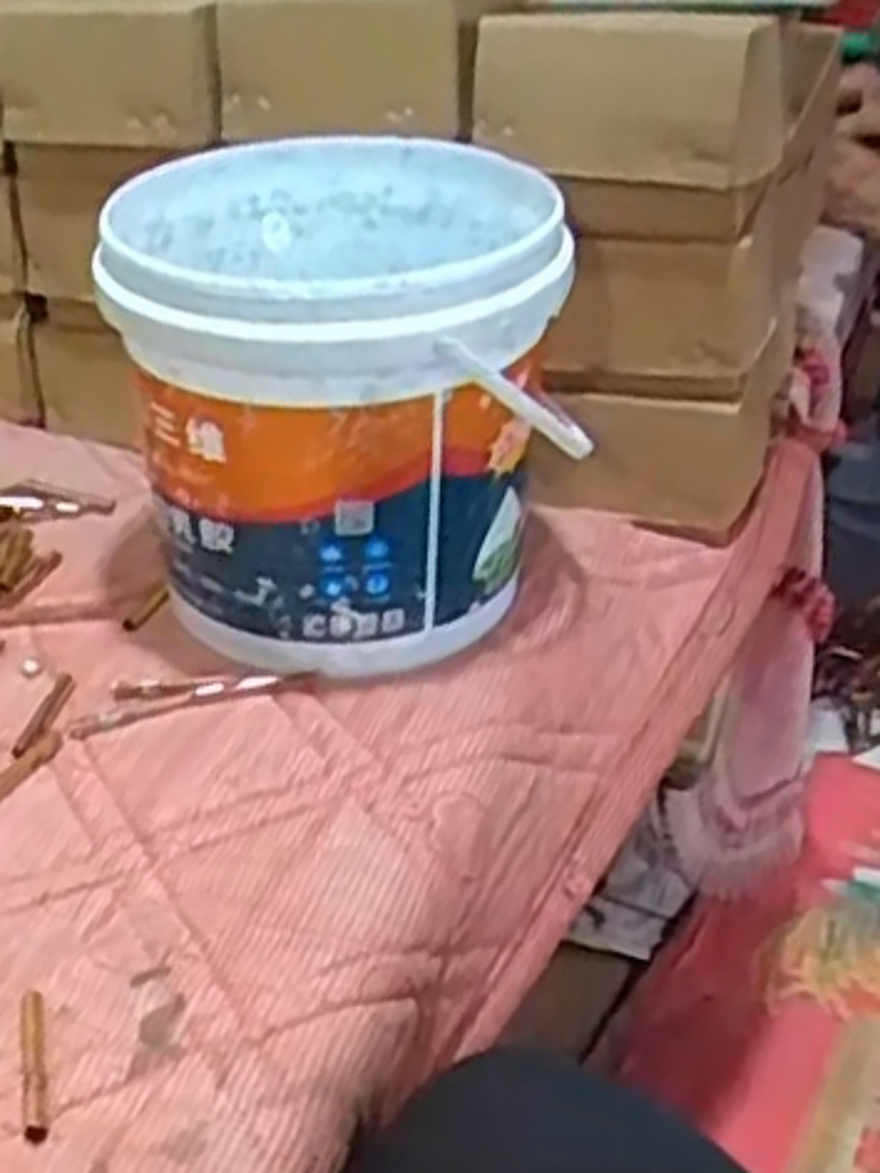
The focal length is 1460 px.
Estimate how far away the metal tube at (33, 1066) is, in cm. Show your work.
Edge pixels: (32, 989), (36, 1143)
Actual size ≈ 5.2 cm
Size in the image = √((36 − 32)² + (1143 − 989)²) = 154 px
Depth = focal length × actual size ÷ size in the image = 1460 × 5.2 ÷ 154 = 49.3 cm
